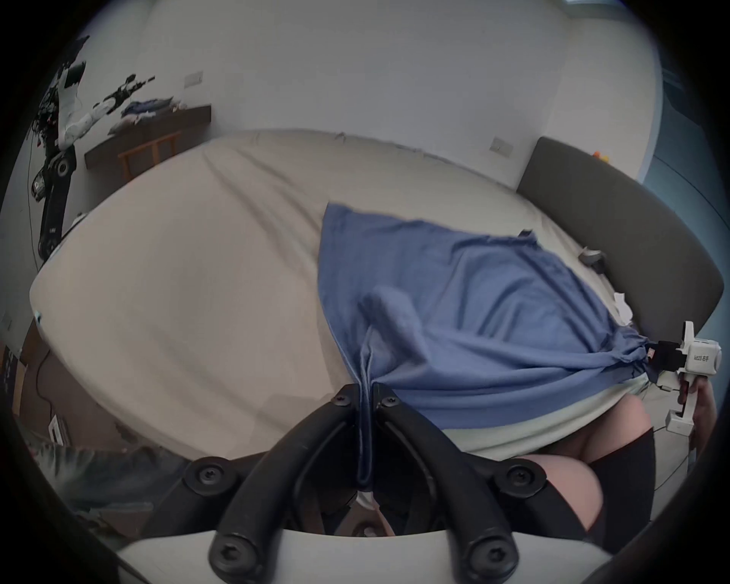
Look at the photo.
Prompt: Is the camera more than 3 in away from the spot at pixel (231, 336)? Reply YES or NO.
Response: YES

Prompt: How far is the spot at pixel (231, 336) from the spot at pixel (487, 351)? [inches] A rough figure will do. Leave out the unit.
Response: 9

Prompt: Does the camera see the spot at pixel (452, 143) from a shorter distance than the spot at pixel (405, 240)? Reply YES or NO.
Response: NO

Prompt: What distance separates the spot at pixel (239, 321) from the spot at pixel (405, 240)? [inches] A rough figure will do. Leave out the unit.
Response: 10

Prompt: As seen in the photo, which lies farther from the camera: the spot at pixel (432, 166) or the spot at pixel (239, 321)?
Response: spot at pixel (432, 166)

